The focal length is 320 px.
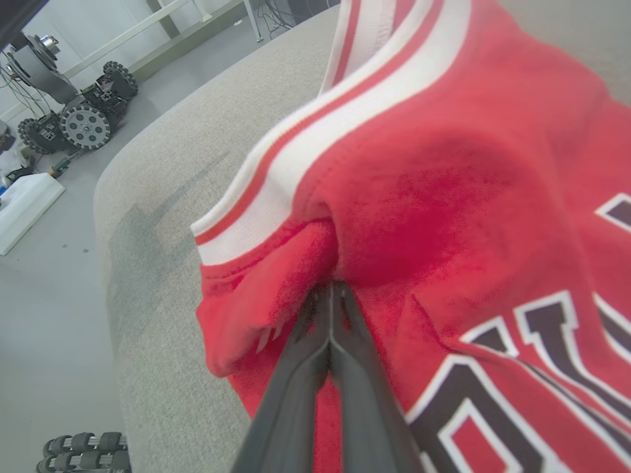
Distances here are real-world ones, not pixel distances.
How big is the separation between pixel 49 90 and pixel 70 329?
3.836 feet

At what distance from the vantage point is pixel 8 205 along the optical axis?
4.035 ft

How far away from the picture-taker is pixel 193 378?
0.156 meters

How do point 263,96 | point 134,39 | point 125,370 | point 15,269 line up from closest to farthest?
point 125,370 < point 263,96 < point 15,269 < point 134,39

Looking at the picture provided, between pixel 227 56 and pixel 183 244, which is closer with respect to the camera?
pixel 183 244

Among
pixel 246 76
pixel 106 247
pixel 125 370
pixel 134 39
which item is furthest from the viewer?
pixel 134 39

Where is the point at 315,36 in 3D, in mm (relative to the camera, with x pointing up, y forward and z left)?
(247, 416, 1)

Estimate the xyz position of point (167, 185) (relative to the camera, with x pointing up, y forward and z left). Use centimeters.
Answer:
(4.5, 29.4, 13.2)

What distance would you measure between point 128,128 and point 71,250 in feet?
2.461

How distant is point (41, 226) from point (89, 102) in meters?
0.596

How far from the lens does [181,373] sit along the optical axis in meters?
0.162

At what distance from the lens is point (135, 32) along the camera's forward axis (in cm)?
192.1

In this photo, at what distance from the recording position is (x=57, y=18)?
1.712 meters

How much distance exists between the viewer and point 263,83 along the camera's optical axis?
1.221 feet

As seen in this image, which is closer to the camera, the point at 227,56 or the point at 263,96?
the point at 263,96

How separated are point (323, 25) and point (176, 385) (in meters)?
0.448

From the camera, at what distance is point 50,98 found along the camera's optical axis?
1.513 metres

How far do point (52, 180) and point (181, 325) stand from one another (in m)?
1.547

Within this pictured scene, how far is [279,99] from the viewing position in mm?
316

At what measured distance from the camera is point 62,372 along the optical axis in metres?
0.721

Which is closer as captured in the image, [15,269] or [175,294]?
[175,294]

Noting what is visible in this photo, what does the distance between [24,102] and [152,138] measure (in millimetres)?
1744

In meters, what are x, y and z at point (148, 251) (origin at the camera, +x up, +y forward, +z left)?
(-0.011, 0.243, 0.125)
